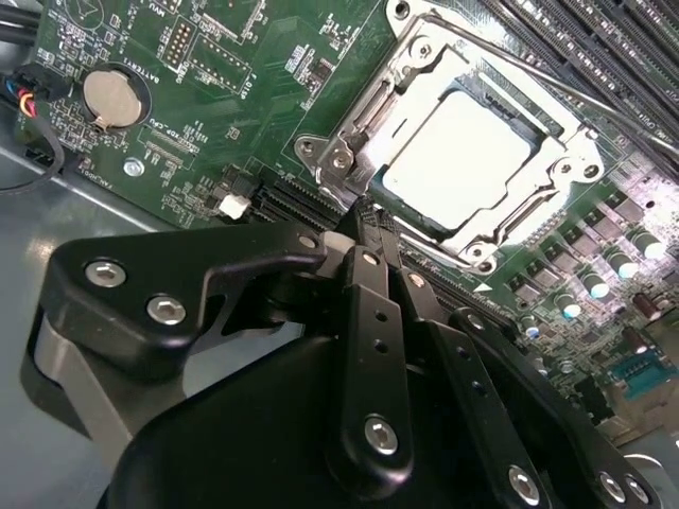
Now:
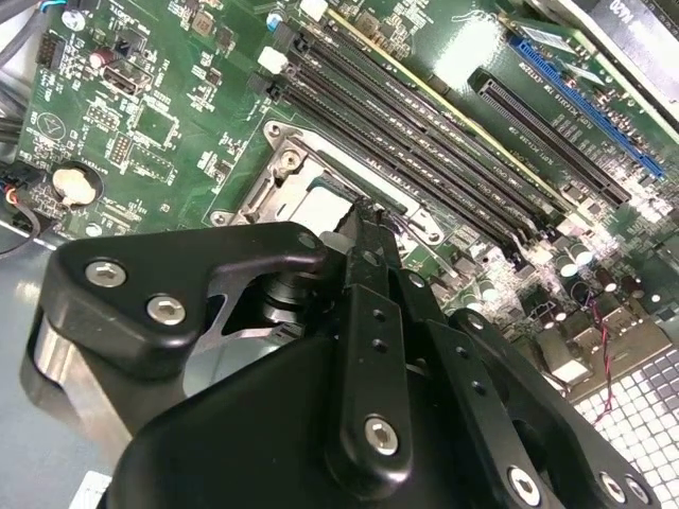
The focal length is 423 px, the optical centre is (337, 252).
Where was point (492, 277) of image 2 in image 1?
[654, 228]
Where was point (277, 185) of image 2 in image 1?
[399, 90]
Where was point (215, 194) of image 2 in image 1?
[305, 111]
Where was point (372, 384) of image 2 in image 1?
on the gripper
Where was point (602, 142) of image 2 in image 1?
out of view
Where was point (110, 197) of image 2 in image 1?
[160, 119]
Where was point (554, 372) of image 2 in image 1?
out of view
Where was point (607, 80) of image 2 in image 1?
out of view
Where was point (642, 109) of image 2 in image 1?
out of view
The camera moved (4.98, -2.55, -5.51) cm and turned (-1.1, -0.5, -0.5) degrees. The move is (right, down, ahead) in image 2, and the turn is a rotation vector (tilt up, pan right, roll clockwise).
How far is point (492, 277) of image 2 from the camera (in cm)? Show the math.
Match in image 1: (654, 228)
Lens distortion: small
Without the rotation = (654, 228) rotated by (1.1, 0.5, 0.5) degrees = (660, 222)
Shift in x = 660 − 492 = 168 px
Pixels from centre = 660 − 337 = 323 px
Depth = (focal length × move right − pixels from centre × move ahead) ÷ shift = (423 × 4.98 − 323 × (-5.51)) ÷ 168 = (2106.54 − (-1779.73)) ÷ 168 = 3886.27 ÷ 168 = 23.1 cm
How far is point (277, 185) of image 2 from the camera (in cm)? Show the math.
Match in image 1: (399, 90)
Lens distortion: small
Without the rotation = (399, 90) rotated by (1.1, 0.5, 0.5) degrees = (405, 81)
Shift in x = 405 − 277 = 128 px
Pixels from centre = 405 − 337 = 68 px
Depth = (focal length × move right − pixels from centre × move ahead) ÷ shift = (423 × 4.98 − 68 × (-5.51)) ÷ 128 = (2106.54 − (-374.68)) ÷ 128 = 2481.22 ÷ 128 = 19.4 cm
